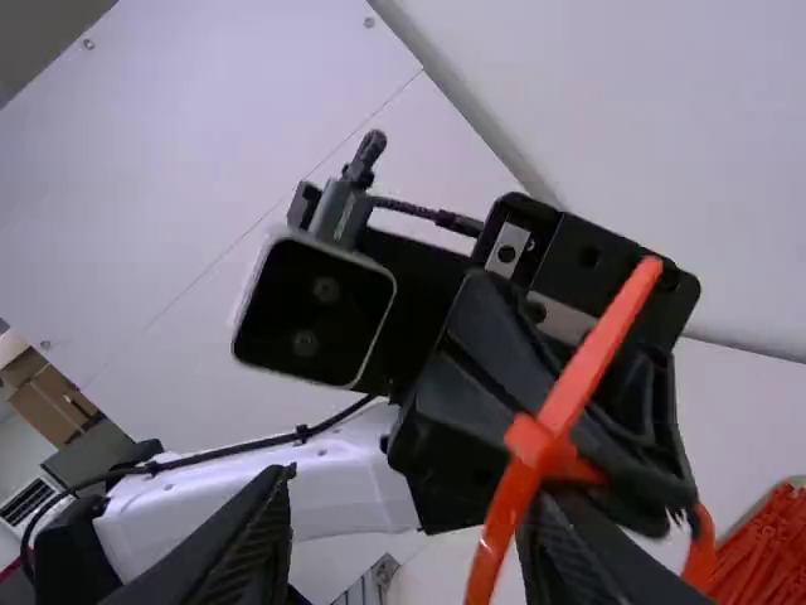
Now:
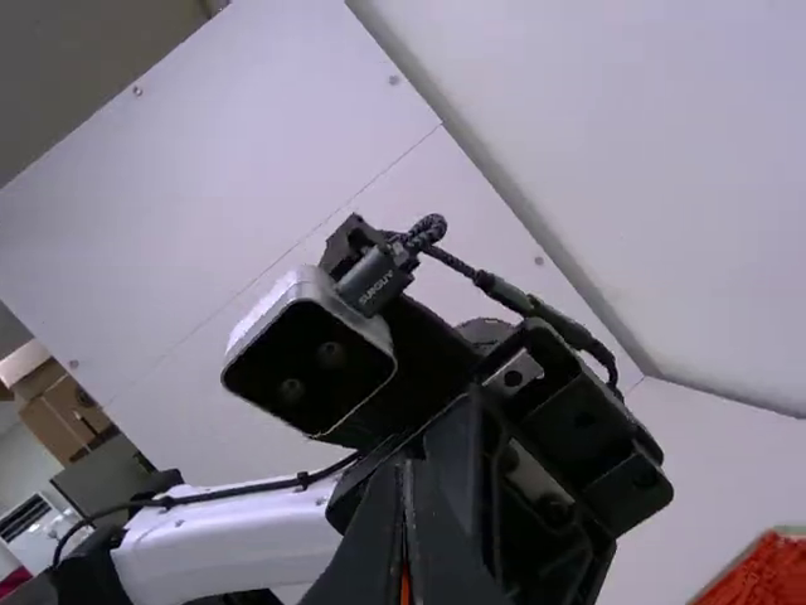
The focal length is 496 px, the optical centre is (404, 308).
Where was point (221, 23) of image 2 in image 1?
out of view
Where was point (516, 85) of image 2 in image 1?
[502, 17]
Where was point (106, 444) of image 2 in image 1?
[97, 426]
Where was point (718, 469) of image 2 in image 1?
[725, 420]
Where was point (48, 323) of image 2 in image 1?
[13, 303]
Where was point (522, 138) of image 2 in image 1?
[509, 79]
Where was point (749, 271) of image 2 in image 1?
[760, 209]
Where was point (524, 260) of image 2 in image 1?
hidden
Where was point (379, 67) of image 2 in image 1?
[352, 8]
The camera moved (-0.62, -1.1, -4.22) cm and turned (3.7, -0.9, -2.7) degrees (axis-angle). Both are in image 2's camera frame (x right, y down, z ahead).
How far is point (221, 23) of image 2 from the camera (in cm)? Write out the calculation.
Match in image 1: out of view, so can't triangulate
Depth by eye ≈ 82.3 cm
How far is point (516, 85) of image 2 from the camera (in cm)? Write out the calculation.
Match in image 1: (502, 17)
Lens distortion: small
Without the rotation = (502, 17) rotated by (-3.7, 0.9, 2.7) degrees = (519, 63)
Disparity in y = 63 - 85 = -22 px
Pixels from centre = 63 - 308 = -245 px
Depth = (focal length · move down - pixels from centre · move ahead) / disparity = (496 · (-1.1) - (-245) · (-4.22)) / (-22) = (-545.6 - 1033.9) / (-22) = -1579.5 / (-22) = 71.8 cm
